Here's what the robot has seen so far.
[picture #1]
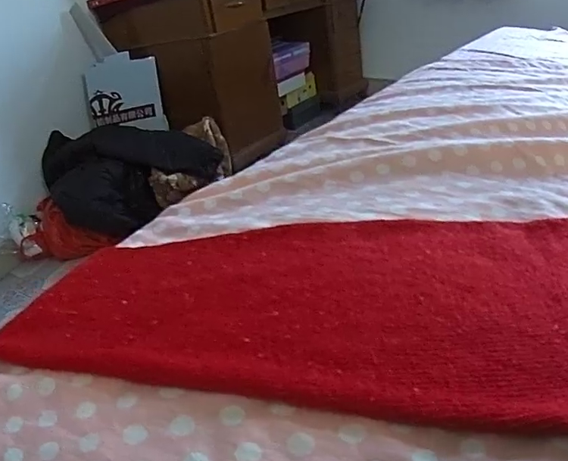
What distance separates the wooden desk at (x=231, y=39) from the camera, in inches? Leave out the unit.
57.7
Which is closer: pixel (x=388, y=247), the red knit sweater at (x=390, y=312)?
red knit sweater at (x=390, y=312)
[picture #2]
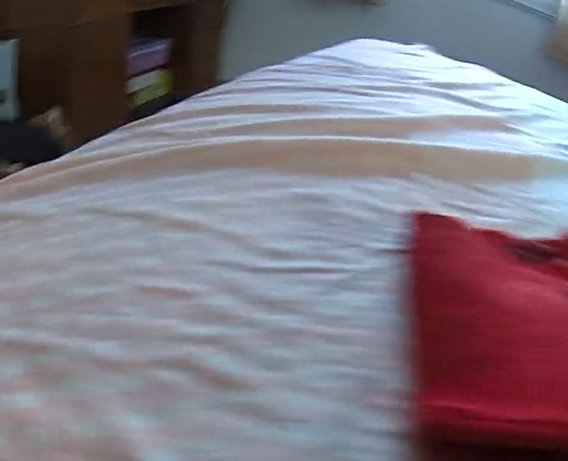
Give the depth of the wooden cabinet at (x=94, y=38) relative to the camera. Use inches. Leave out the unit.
53.3
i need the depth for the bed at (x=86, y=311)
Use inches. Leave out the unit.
7.4
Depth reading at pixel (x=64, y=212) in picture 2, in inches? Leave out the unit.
10.1
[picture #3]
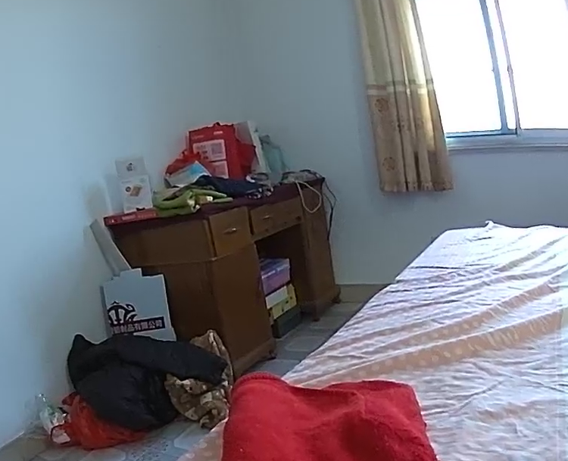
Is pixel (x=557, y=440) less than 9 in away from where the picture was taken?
Nope
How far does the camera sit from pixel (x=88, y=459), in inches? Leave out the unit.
55.7
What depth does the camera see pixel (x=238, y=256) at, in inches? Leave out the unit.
75.5
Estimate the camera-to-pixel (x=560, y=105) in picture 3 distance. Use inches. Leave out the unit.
80.5
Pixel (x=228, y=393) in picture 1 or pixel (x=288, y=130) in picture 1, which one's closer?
pixel (x=228, y=393) in picture 1
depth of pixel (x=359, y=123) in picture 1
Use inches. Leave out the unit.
17.1
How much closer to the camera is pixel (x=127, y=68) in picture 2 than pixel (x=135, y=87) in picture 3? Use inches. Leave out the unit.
24.2
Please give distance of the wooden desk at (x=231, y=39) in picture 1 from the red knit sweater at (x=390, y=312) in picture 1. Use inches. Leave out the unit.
57.3
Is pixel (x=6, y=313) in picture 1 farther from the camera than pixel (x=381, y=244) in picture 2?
Yep
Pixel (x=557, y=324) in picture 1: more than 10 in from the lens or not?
Nope
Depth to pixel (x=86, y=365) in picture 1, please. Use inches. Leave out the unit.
7.4
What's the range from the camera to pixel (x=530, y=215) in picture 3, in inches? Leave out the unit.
84.7
